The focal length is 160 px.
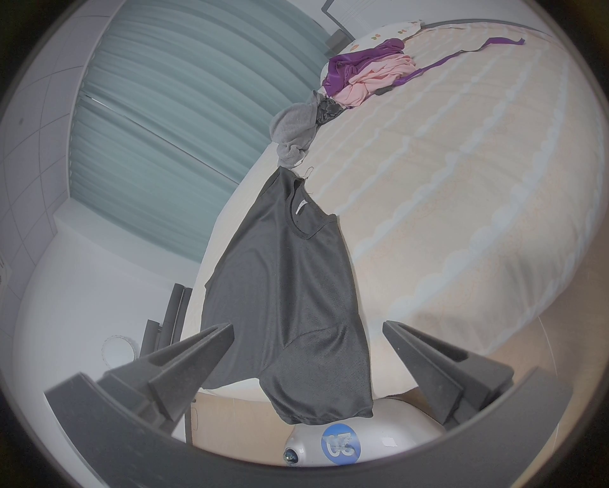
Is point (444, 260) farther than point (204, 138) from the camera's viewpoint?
No

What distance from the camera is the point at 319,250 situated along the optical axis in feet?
0.73

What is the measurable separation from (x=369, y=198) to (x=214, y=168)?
1812 millimetres

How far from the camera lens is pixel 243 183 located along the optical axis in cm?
118.0

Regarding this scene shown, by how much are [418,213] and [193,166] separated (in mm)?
1979

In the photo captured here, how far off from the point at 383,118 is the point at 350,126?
95mm

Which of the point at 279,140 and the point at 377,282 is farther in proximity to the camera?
the point at 279,140

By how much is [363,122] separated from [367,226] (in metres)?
0.26

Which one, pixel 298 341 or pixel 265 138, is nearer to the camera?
pixel 298 341

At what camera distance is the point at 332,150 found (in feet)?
1.07

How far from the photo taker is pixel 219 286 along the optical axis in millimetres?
499

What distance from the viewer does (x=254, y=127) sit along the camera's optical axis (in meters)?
1.31

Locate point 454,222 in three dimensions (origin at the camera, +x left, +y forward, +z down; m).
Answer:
(-0.130, 0.110, -0.018)

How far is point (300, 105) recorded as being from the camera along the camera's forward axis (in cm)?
42.7

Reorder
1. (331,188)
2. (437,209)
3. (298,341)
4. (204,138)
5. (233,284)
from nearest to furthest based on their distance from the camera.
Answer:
1. (437,209)
2. (298,341)
3. (331,188)
4. (233,284)
5. (204,138)

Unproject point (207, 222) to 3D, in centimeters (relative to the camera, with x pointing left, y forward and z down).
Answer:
(127.1, 196.3, -28.3)

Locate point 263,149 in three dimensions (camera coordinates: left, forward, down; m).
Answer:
(0.399, 1.474, -0.939)

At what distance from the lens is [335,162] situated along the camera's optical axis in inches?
11.63

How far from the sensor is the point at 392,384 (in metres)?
0.10

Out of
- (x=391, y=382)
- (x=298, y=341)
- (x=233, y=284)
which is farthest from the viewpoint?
(x=233, y=284)

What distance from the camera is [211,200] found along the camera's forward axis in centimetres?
175.3

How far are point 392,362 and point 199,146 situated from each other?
1945mm

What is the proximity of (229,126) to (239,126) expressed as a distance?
0.330 ft
